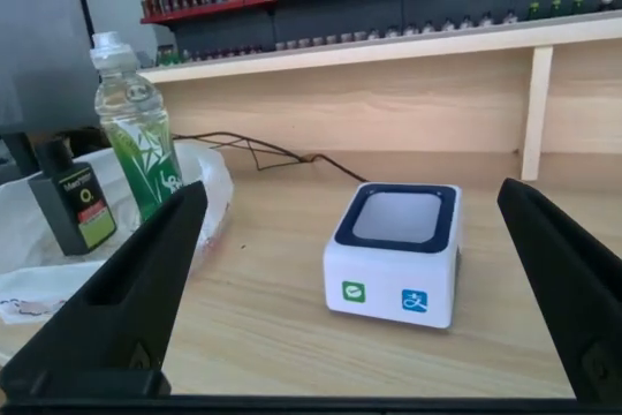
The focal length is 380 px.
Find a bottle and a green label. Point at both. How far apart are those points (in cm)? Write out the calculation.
Bottle: at (128, 102), depth ≈ 38.4 cm
Green label: at (138, 137), depth ≈ 40.1 cm
Offset in the image plane ≈ 3.3 cm
Depth offset = 40.1 - 38.4 = 1.7 cm
Total distance = sqrt(offset in the image plane^2 + depth offset^2) = sqrt(3.3^2 + 1.7^2) = 3.7 cm
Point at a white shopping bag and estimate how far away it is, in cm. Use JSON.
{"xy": [21, 278], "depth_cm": 34.2}
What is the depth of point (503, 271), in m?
0.334
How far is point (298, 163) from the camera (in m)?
0.659
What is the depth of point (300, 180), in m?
0.587
